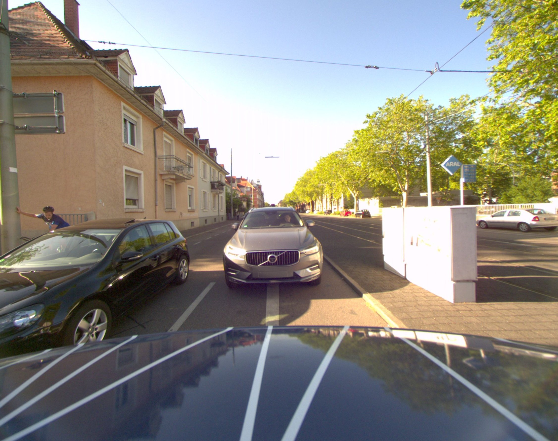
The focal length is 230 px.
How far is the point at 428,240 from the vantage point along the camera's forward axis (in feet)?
12.4

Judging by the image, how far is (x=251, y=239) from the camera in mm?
4787

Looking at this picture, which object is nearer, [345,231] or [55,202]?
[55,202]

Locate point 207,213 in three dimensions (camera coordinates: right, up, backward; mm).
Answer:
(-7952, 759, -24832)

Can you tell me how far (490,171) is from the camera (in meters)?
40.9

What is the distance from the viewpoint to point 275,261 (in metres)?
3.76

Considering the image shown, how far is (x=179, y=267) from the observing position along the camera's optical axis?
4811mm

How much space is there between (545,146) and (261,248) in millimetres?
19434

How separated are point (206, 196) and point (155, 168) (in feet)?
37.1

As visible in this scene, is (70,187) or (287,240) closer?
(287,240)

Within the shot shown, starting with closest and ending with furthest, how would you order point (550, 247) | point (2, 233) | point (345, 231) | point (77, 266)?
point (77, 266) < point (2, 233) < point (550, 247) < point (345, 231)

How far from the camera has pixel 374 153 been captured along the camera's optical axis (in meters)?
27.5

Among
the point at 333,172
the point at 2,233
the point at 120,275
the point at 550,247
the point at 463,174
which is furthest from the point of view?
the point at 333,172

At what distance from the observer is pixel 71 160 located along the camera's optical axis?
880 centimetres

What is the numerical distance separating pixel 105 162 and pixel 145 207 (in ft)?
11.8

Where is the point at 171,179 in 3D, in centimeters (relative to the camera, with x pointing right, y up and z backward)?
(-706, 271, -1449)

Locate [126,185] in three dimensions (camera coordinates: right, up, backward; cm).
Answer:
(-783, 181, -1127)

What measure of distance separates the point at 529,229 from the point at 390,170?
832 inches

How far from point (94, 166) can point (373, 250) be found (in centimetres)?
1150

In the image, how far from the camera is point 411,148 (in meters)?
31.7

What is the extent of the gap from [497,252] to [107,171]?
1522 cm

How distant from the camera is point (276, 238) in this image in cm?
470

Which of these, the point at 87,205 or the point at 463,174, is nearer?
the point at 87,205
